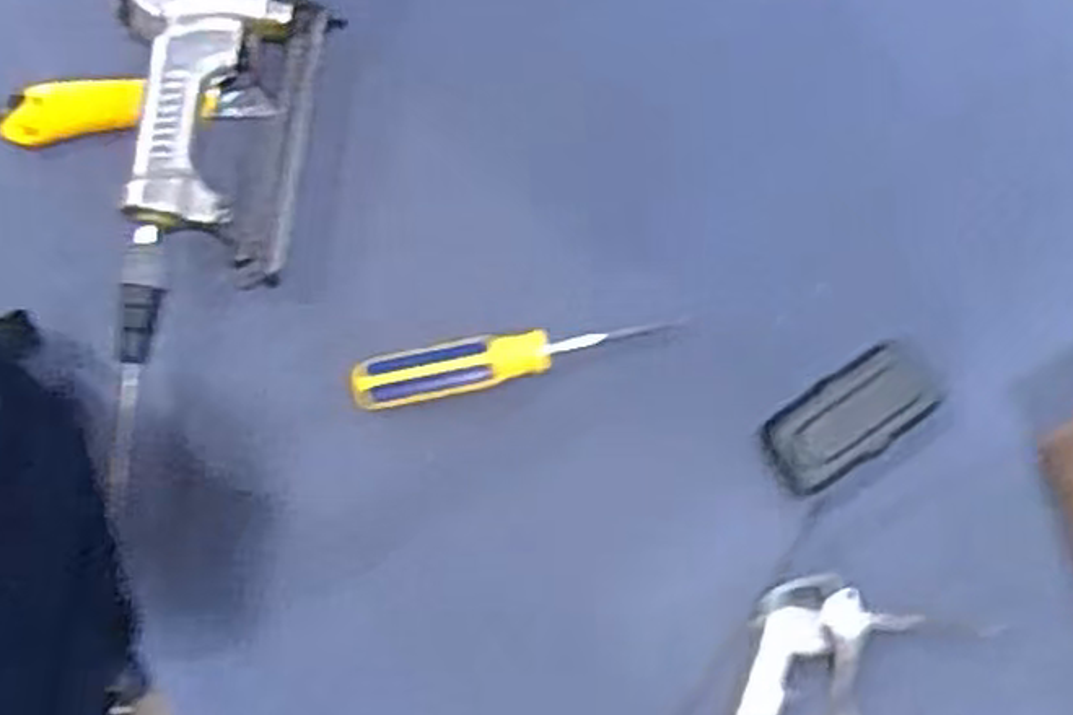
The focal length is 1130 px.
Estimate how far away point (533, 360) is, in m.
0.662
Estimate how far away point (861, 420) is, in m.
0.661
